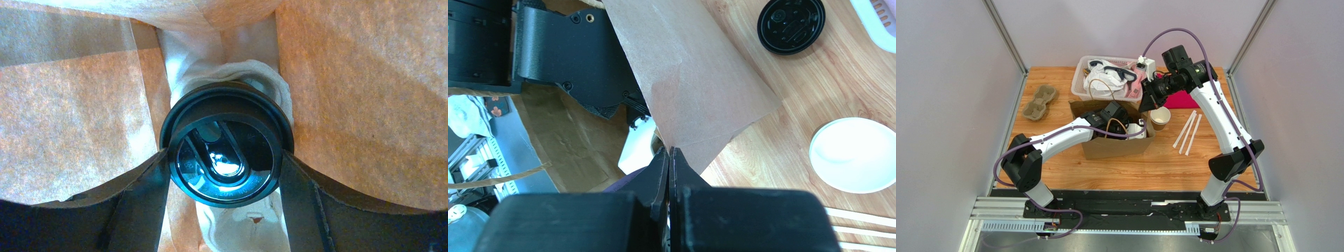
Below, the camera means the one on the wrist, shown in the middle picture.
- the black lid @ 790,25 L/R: right
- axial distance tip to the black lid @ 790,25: 25.7 centimetres
